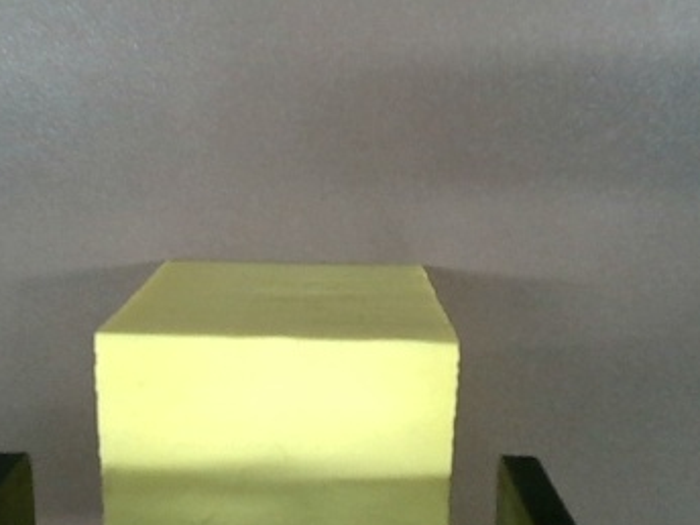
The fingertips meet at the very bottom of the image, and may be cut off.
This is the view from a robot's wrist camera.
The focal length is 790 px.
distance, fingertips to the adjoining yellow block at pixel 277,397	4.1 cm
